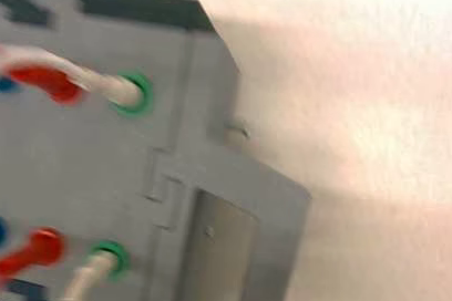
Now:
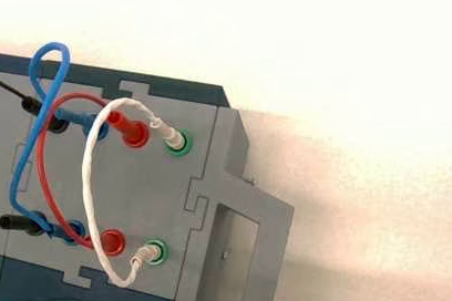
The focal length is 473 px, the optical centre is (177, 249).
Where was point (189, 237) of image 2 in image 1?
[157, 238]
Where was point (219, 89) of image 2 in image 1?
[193, 4]
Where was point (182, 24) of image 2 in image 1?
out of view
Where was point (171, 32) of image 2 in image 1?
out of view
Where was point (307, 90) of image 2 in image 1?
out of view
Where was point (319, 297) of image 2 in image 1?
[331, 275]
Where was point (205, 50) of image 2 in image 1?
out of view
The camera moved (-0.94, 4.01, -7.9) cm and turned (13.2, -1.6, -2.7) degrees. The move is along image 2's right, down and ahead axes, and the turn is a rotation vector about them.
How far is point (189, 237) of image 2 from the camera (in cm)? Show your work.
Match in image 1: (157, 238)
Lens distortion: small
With the camera's turn undone = (157, 238) rotated by (-13.2, 1.6, 2.7) degrees = (168, 348)
Shift in y = 348 - 237 = 111 px
Pixels from centre = 348 - 249 = 99 px
Depth = (focal length * move down - pixels from centre * move ahead) / shift = (473 * 4.01 - 99 * (-7.9)) / 111 = (1896.73 - (-782.1)) / 111 = 2678.83 / 111 = 24.1 cm
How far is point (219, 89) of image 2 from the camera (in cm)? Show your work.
Match in image 1: (193, 4)
Lens distortion: small
With the camera's turn undone = (193, 4) rotated by (-13.2, 1.6, 2.7) degrees = (213, 130)
Shift in y = 130 - 89 = 41 px
Pixels from centre = 130 - 249 = -119 px
Depth = (focal length * move down - pixels from centre * move ahead) / shift = (473 * 4.01 - (-119) * (-7.9)) / 41 = (1896.73 - 940.1) / 41 = 956.63 / 41 = 23.3 cm
